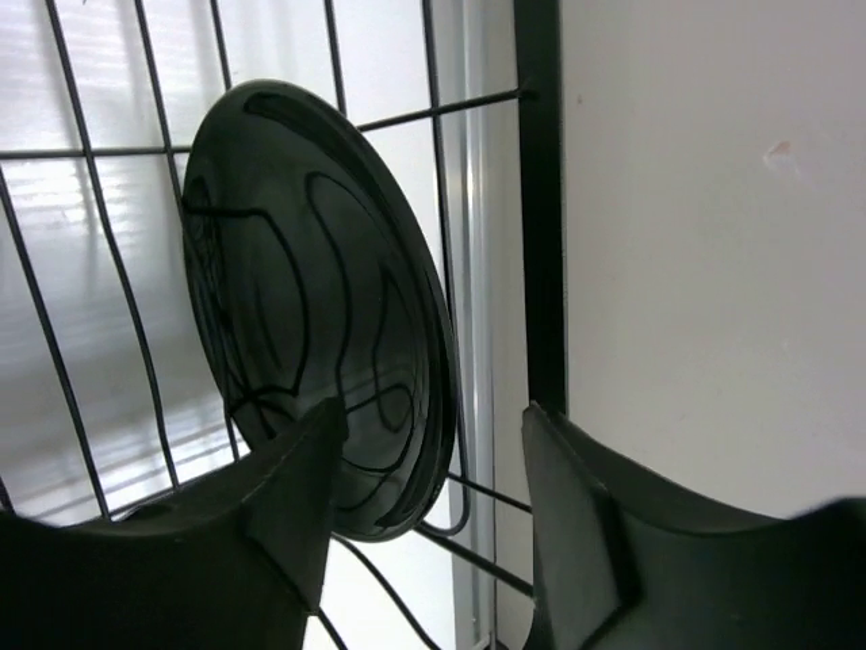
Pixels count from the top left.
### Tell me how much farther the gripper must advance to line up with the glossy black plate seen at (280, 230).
0.050 meters

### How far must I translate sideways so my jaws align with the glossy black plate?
left 0.047 meters

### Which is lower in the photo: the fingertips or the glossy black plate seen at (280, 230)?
the fingertips

